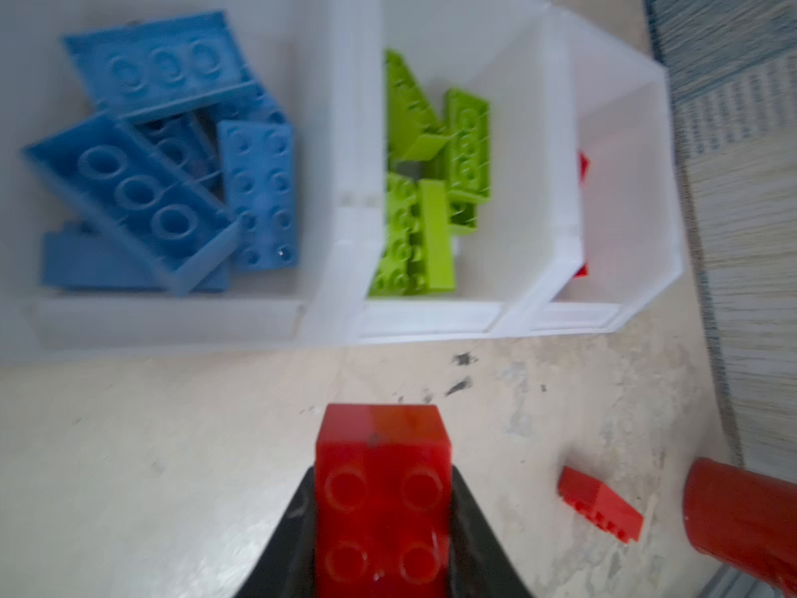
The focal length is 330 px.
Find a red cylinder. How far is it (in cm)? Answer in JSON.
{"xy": [778, 542], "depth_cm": 29.4}
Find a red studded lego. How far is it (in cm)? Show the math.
Pixel: (593, 499)
Endpoints: (588, 520), (611, 489)
Span in the image = √((611 - 588)² + (520 - 489)²) = 39 px
Real span ≈ 2.8 cm
Depth = focal length × real span / span in the image = 330 × 2.8 / 39 = 23.7 cm
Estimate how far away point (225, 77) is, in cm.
15.4
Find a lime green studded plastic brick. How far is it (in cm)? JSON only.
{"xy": [416, 129], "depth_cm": 18.4}
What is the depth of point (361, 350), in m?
0.21
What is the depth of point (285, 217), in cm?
16.5
